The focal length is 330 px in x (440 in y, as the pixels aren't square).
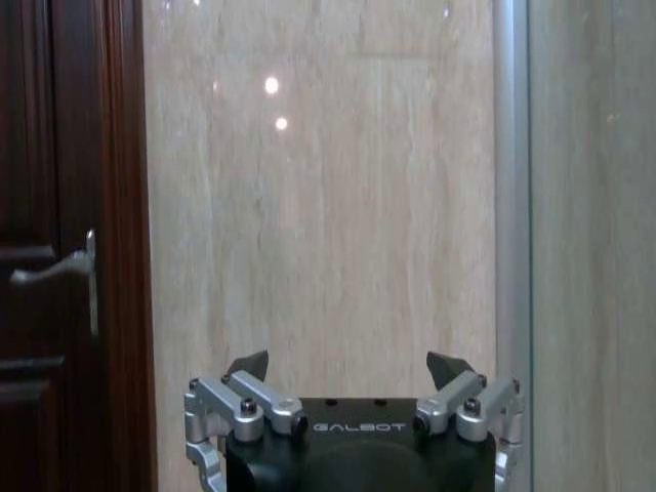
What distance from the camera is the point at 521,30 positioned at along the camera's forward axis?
0.42 metres

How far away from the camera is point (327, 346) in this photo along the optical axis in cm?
43.9

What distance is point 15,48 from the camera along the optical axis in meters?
0.49

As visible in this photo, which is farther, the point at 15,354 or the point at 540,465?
the point at 15,354

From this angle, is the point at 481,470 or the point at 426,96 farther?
the point at 426,96

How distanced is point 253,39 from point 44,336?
1.554ft

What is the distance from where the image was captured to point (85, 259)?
1.593ft

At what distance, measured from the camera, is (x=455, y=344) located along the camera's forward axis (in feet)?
1.48

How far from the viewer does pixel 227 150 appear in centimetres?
42.6

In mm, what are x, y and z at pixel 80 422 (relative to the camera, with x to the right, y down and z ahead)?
(-401, 203, 518)

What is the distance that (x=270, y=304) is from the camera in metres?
0.43

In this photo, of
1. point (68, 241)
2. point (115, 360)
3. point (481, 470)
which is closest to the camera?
point (481, 470)

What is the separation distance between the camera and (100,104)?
0.41m

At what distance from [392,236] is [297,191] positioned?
0.13 metres

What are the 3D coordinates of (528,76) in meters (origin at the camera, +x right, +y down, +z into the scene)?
(0.250, -0.168, 0.412)

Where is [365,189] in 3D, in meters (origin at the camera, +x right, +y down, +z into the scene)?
(0.045, -0.064, 0.438)

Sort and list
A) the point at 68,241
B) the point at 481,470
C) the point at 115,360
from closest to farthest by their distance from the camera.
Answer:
1. the point at 481,470
2. the point at 115,360
3. the point at 68,241

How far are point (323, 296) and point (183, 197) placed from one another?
206mm

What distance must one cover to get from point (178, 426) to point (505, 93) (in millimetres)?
544

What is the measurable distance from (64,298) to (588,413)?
831mm

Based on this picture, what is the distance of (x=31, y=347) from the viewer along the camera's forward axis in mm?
510

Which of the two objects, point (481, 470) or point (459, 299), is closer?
point (481, 470)

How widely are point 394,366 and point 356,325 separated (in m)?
0.07
